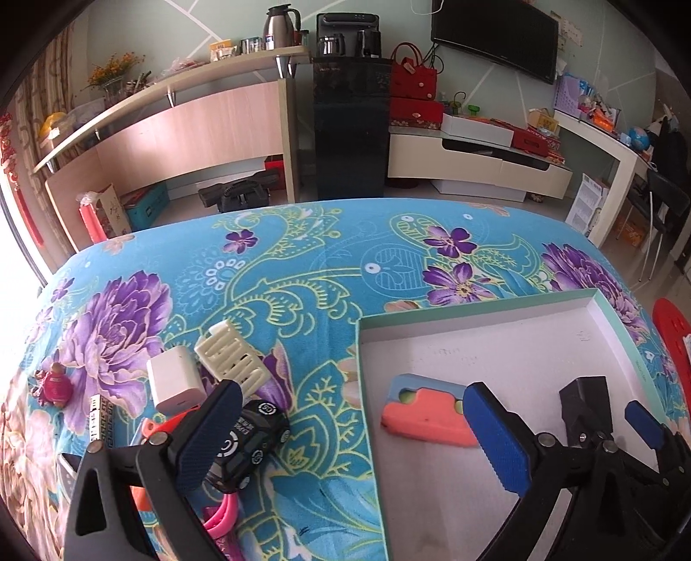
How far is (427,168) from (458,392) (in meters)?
1.275

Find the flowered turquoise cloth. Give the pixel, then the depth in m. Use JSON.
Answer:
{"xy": [267, 276], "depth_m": 0.255}

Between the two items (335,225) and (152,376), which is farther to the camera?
(335,225)

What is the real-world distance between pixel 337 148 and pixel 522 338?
1118mm

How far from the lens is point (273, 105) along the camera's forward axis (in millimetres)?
952

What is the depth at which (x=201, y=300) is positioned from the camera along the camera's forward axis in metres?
0.235

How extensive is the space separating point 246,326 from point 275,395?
0.229 ft

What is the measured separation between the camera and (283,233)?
0.298 meters

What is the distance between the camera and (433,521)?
0.386ft

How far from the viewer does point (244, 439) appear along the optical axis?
0.129 m

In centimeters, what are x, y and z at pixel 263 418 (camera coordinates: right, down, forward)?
(-5.5, 7.3, 15.2)

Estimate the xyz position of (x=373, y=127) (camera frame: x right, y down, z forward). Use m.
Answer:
(0.099, -0.770, 0.965)

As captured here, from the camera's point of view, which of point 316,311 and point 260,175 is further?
point 260,175

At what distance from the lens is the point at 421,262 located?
0.891 feet

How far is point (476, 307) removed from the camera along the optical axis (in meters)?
0.201

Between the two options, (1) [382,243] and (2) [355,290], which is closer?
(2) [355,290]

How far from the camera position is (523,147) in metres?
1.125

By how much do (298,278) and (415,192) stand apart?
1.288 m
